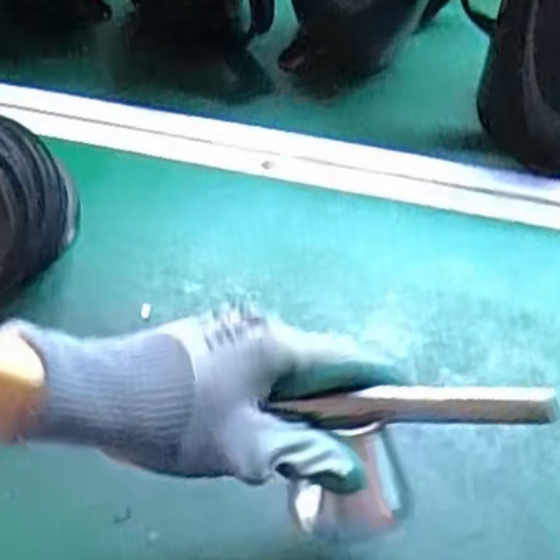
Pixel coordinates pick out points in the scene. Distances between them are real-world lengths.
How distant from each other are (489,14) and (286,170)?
0.188 metres

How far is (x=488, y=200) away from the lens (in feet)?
2.200

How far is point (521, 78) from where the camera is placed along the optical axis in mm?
669

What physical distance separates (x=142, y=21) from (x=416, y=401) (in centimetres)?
48.9

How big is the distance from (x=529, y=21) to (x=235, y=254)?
0.866ft

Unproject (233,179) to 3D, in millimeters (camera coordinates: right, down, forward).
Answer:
(-34, -74, 678)

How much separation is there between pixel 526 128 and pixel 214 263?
0.257 m

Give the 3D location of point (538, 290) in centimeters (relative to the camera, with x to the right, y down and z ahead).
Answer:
(17.6, 0.7, 62.9)

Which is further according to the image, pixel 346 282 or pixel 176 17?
pixel 176 17

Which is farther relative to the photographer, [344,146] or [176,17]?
[176,17]

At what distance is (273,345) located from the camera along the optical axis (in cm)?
42.9

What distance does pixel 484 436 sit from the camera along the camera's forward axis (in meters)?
0.561

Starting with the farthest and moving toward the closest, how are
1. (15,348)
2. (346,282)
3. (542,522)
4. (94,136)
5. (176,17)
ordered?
1. (176,17)
2. (94,136)
3. (346,282)
4. (542,522)
5. (15,348)

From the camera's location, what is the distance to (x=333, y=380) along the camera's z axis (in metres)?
0.449

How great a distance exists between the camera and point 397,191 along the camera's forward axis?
0.675m

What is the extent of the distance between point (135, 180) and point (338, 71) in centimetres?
20.1

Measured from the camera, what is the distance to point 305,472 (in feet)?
1.410

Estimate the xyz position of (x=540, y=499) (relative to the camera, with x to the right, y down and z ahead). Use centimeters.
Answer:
(15.1, 12.7, 54.3)

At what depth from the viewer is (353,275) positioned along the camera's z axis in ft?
2.051

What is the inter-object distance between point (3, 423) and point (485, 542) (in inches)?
11.15

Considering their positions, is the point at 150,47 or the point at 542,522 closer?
the point at 542,522

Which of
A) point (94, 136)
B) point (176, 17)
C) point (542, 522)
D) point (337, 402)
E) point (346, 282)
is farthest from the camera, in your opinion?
point (176, 17)

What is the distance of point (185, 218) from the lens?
66.4cm
